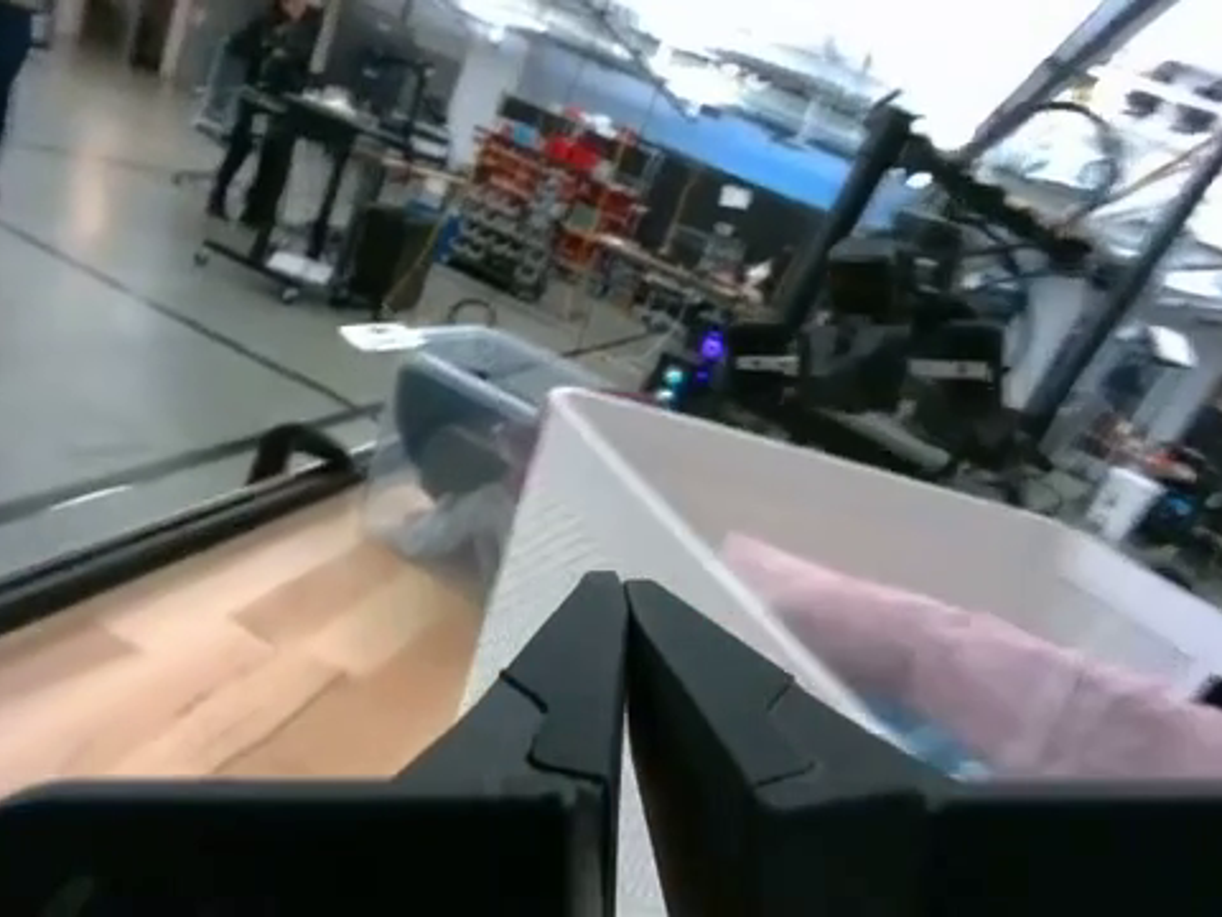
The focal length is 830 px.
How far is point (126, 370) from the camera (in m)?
2.74
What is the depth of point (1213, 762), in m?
0.22
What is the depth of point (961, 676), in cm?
24.3
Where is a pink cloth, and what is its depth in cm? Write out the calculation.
Pixel: (1052, 714)
Edge pixels: (978, 755), (1027, 632)
Apparent span = √((1027 − 978)² + (755 − 632)²) = 132 px
True span ≈ 3.9 cm
Depth = focal length × true span ÷ apparent span = 830 × 3.9 ÷ 132 = 24.5 cm
